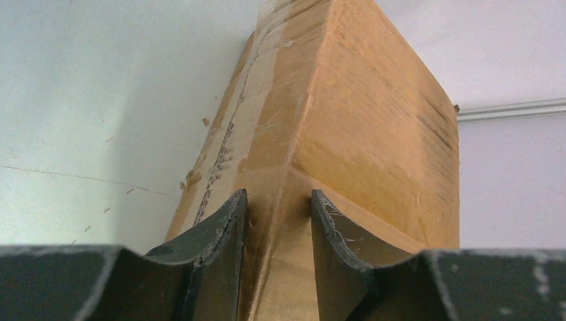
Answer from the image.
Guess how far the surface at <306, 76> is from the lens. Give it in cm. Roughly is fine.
17 centimetres.
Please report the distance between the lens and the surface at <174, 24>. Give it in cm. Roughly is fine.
24 centimetres.
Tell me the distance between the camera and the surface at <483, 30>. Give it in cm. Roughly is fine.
54 centimetres.
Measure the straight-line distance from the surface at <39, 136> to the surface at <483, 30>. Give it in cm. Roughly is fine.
67 centimetres.
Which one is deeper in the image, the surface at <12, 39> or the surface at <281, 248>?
The surface at <12, 39>.
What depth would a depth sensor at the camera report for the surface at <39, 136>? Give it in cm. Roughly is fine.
16 centimetres.
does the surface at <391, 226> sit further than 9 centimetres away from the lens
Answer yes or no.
Yes.
